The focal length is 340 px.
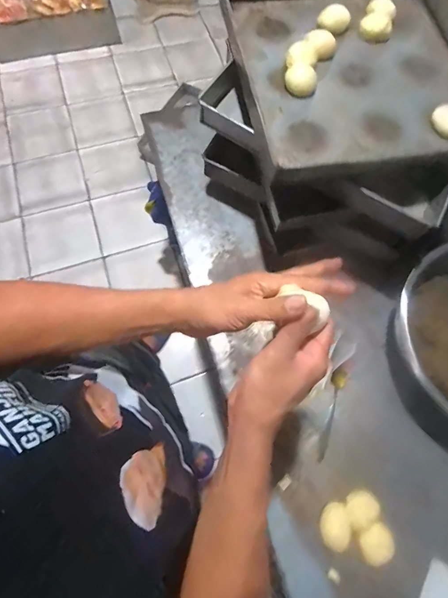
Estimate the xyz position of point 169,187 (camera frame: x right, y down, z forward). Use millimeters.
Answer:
(-129, -269, 792)

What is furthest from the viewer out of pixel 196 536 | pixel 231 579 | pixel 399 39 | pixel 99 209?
pixel 99 209

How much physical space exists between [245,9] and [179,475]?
0.808 metres

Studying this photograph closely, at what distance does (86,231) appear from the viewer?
156.3cm

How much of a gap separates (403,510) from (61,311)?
0.683 m

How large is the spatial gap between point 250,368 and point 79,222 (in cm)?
146.0

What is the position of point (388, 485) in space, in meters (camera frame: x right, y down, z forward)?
(0.308, 0.339, 0.692)

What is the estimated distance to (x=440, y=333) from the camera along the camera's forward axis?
2.231ft

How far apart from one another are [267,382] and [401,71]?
2.160 feet

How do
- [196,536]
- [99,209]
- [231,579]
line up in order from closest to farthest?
[231,579]
[196,536]
[99,209]

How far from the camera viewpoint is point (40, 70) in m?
1.828

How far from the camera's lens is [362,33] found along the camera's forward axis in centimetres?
61.6

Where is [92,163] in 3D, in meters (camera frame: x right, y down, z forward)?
(-0.659, -0.688, 1.663)

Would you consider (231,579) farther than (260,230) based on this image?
No

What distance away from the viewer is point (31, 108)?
176.6 cm

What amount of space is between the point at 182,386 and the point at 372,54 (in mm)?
1254

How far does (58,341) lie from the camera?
364mm

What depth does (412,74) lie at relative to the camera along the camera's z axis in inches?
23.73

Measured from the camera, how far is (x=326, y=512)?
2.166 ft

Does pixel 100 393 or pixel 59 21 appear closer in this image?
pixel 100 393

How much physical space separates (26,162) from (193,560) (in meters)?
1.860

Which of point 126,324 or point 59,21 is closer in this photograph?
point 126,324

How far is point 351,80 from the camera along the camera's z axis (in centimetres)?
60.2
